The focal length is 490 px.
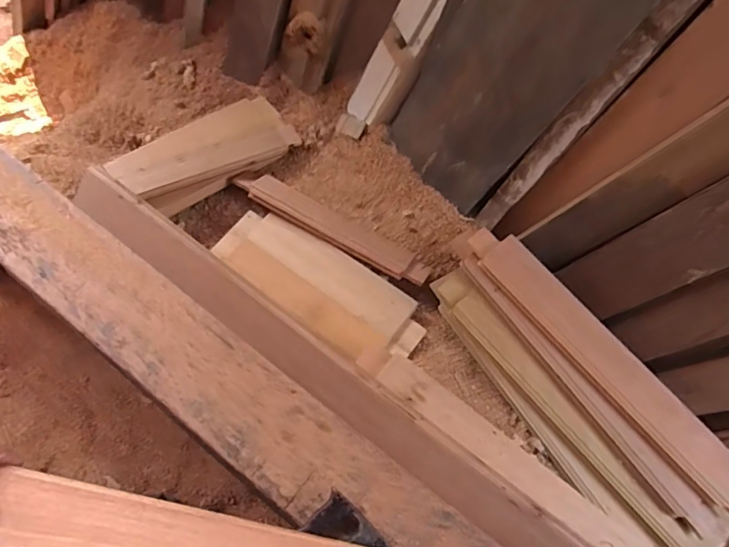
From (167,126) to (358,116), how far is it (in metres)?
0.546

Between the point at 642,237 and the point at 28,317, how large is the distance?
161.8 centimetres

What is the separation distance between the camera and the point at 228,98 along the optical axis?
1391mm

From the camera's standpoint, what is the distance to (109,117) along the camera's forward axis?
4.378 feet

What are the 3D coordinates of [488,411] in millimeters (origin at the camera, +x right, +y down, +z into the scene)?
(256, 290, 1030)

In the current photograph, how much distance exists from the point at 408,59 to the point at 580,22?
1.248 feet

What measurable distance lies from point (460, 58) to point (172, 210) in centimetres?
69.3

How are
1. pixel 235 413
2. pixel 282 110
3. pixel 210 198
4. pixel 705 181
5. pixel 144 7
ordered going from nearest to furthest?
pixel 235 413
pixel 705 181
pixel 210 198
pixel 282 110
pixel 144 7

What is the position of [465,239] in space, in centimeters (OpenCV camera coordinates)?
(21.2, -7.0, 108.1)

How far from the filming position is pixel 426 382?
0.949m

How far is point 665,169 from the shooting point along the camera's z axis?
902 mm

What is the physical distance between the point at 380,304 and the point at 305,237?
0.240 m

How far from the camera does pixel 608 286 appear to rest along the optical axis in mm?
1039

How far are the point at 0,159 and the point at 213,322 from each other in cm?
61.1

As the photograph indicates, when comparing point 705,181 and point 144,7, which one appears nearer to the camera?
point 705,181

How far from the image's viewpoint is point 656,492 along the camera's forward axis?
0.934 m

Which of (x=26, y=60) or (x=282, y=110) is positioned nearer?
(x=282, y=110)

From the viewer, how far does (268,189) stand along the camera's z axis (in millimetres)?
1166

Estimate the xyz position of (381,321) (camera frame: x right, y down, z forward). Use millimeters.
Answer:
(34, 104, 1051)

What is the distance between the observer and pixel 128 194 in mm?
977

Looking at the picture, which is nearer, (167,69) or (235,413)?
(235,413)

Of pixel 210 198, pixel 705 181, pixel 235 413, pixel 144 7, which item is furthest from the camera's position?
pixel 144 7

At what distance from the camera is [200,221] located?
3.855 feet
